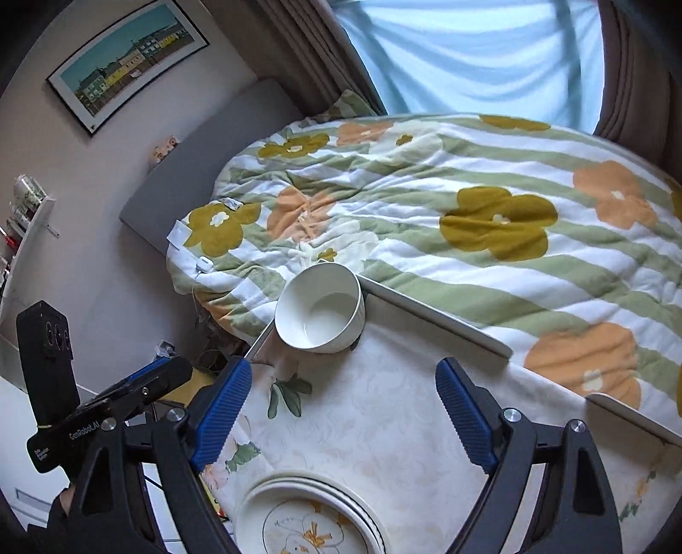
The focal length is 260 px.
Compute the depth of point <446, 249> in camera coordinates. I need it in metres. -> 0.544 metres
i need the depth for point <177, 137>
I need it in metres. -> 0.900 metres
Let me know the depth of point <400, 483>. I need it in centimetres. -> 20.9 centimetres
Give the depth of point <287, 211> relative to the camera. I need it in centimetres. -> 85.1 centimetres
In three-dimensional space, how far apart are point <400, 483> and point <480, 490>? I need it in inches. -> 3.3 inches
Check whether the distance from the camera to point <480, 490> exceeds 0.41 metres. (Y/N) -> N
